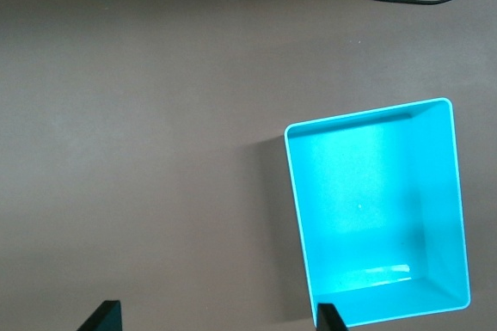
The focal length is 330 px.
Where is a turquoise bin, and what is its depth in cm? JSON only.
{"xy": [375, 172], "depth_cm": 57.1}
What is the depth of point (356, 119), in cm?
52.3
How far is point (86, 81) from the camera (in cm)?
56.2
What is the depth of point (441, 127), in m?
0.488
